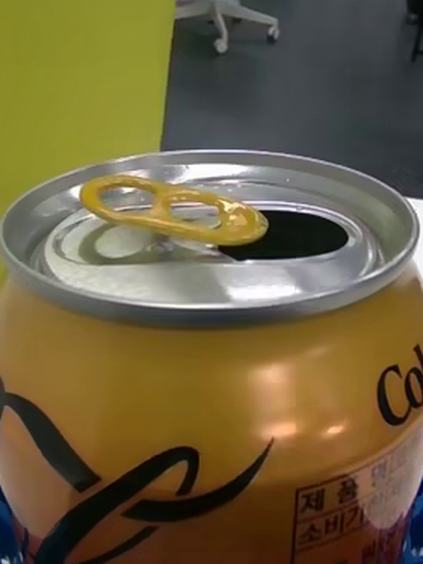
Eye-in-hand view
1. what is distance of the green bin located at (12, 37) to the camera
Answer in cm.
~16.9 cm
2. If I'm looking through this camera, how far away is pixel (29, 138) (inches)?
~7.5 in
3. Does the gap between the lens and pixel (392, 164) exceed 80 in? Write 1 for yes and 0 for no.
0
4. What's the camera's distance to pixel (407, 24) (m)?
~2.854 m
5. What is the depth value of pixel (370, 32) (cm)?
~271.1 cm
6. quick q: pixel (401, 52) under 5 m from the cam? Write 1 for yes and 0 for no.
1
